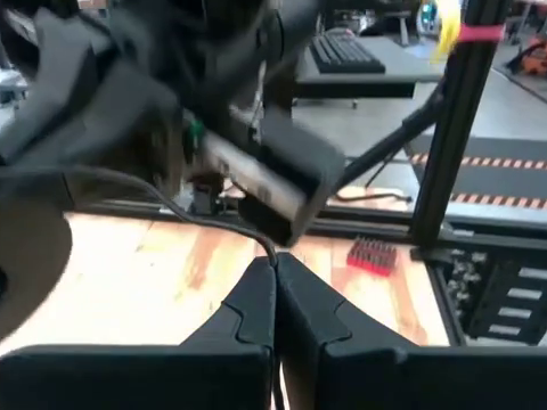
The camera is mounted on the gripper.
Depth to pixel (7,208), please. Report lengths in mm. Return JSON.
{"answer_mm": 109}
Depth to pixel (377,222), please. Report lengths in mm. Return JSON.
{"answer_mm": 654}
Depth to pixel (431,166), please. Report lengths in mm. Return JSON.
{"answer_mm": 547}
